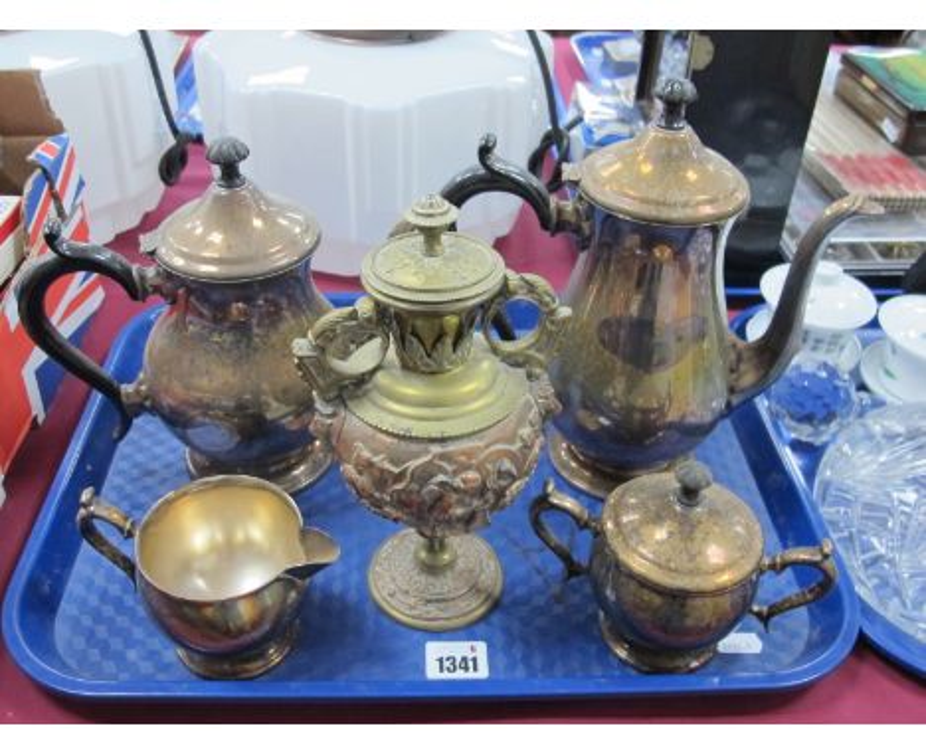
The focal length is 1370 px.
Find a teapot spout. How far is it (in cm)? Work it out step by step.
Pixel: (788, 307)
Opposite edges: (731, 406), (853, 194)
Apparent span = √((853 - 731)² + (406 - 194)²) = 245 px
True span ≈ 14.8 cm
Distance from the camera = focal length × true span / apparent span = 1370 × 14.8 / 245 = 82.8 cm
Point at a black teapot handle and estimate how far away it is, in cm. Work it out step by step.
Pixel: (46, 329)
Opposite edges: (56, 220), (117, 436)
Apparent span = √((117 - 56)² + (436 - 220)²) = 224 px
True span ≈ 12.9 cm
Distance from the camera = focal length × true span / apparent span = 1370 × 12.9 / 224 = 78.9 cm
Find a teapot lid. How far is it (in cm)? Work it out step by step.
Pixel: (665, 171)
Opposite edges: (572, 169), (744, 177)
Apparent span = √((744 - 572)² + (177 - 169)²) = 172 px
True span ≈ 9.6 cm
Distance from the camera = focal length × true span / apparent span = 1370 × 9.6 / 172 = 76.5 cm
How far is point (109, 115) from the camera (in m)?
1.10
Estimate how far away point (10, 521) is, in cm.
87.9
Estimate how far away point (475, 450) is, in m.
0.71
